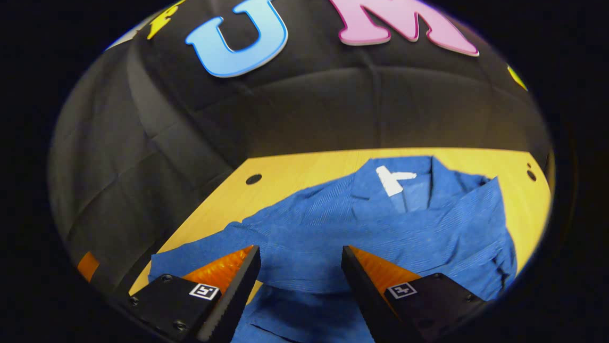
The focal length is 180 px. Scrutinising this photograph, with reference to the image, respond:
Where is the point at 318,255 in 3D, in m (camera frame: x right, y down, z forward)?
(0.021, 0.132, 0.209)

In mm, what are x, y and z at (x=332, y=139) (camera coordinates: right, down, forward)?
(81, -103, 474)

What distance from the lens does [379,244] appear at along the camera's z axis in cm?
19.4

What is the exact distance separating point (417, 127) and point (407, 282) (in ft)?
1.37

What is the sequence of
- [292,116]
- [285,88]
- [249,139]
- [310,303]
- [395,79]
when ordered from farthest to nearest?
[249,139] → [292,116] → [285,88] → [395,79] → [310,303]

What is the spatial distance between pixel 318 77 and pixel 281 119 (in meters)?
0.18

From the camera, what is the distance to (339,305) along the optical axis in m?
0.13

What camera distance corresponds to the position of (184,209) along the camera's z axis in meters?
0.76

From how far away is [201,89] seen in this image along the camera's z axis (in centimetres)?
42.3

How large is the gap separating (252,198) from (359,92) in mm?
388

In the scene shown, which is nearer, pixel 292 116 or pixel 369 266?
pixel 369 266

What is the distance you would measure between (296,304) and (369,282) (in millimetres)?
139

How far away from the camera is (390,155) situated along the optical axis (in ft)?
1.33

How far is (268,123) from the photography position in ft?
1.62

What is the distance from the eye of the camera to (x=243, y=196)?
16.57 inches

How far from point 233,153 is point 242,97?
0.842 ft

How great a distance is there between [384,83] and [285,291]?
1.552ft

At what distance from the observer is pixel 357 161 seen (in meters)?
0.42

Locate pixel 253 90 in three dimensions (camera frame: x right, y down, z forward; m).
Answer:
(-0.137, -0.258, 0.411)

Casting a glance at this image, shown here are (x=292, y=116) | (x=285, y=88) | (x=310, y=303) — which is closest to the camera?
(x=310, y=303)

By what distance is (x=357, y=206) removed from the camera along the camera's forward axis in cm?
27.6

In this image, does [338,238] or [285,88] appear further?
[285,88]
